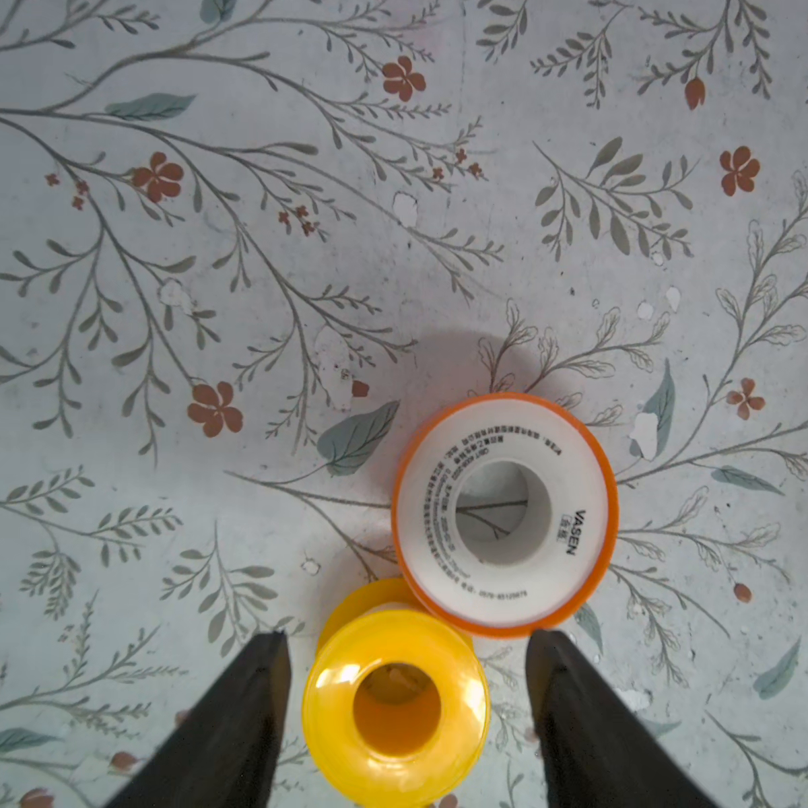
How far does the arm still need to advance before the fingertips are even with the plain yellow spool in centimeters?
=> 2.4 cm
Would you say the end effector should go up or down, in its camera view, to point directly at the plain yellow spool?
=> down
What side-to-side motion aligns the claw with the plain yellow spool in centimeters?
=> left 0.8 cm
